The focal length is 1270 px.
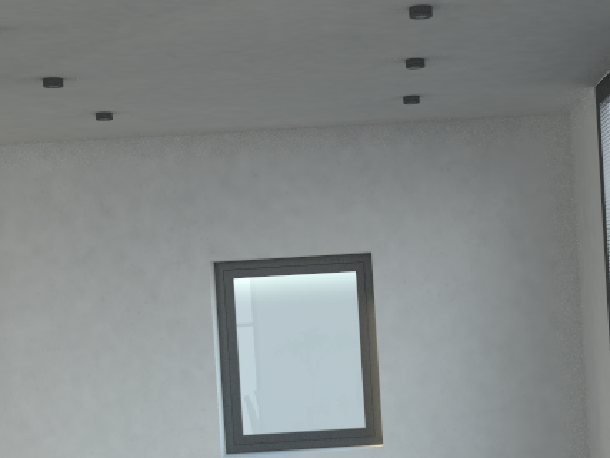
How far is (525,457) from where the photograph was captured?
22.7 ft

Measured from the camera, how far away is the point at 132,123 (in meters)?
6.65

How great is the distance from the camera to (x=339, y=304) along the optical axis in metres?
7.26

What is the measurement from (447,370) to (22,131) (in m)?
2.58

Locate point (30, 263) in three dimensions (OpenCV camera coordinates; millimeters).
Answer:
(-1499, 196, 7175)

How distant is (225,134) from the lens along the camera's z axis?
715cm

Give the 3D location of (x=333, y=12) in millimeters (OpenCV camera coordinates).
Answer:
(101, -732, 4372)

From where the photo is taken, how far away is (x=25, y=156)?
7.21 meters

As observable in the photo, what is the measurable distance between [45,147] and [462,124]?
90.6 inches

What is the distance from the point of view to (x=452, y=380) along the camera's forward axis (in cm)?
698

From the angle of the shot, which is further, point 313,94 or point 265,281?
point 265,281

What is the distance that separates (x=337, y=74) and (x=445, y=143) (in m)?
1.66

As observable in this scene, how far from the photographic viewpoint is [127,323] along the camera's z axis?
23.4 ft

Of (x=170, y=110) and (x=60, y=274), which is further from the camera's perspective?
(x=60, y=274)

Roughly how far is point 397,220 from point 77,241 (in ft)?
5.80

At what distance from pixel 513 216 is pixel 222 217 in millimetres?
1618

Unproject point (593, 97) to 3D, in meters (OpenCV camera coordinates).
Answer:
(1.42, -0.65, 6.18)

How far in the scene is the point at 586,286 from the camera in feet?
21.9

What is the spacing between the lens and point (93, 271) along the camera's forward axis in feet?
23.5

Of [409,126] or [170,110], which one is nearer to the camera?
[170,110]

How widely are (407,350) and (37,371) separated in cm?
204
